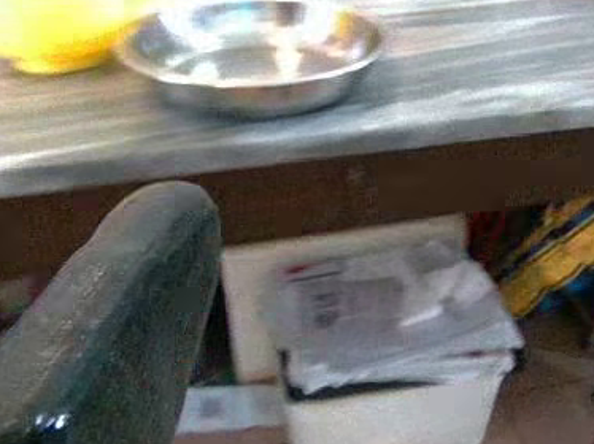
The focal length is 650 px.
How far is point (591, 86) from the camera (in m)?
0.428
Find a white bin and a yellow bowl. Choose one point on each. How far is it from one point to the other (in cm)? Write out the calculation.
White bin: at (362, 435), depth ≈ 89.8 cm
Yellow bowl: at (51, 11), depth ≈ 37.4 cm
Gap in the image plane ≈ 48.1 cm
Depth gap = 89.8 − 37.4 = 52.4 cm
Total distance = √(gap in the image plane² + depth gap²) = √(48.1² + 52.4²) = 71.1 cm
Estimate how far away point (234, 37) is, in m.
0.441
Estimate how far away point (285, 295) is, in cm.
91.0
